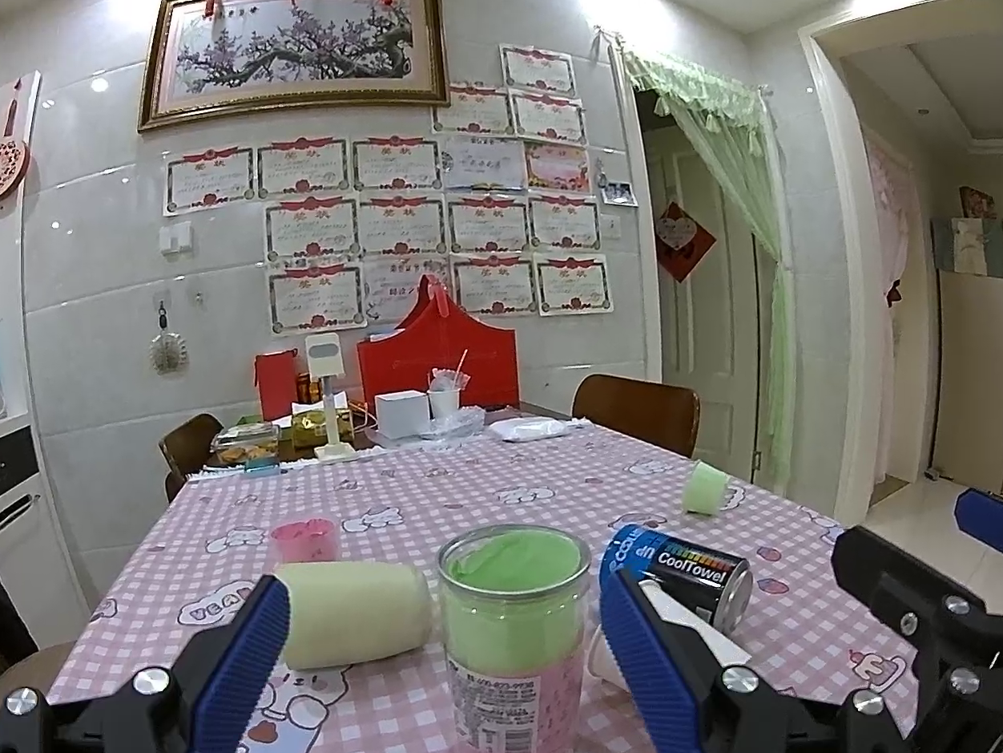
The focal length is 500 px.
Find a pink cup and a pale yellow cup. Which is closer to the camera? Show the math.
Pink cup: at (303, 541), depth ≈ 40.9 cm
Pale yellow cup: at (355, 616), depth ≈ 31.6 cm
Depths: 31.6 < 40.9
Answer: pale yellow cup
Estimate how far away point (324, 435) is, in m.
1.015
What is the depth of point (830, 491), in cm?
182.6
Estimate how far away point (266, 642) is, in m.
0.097
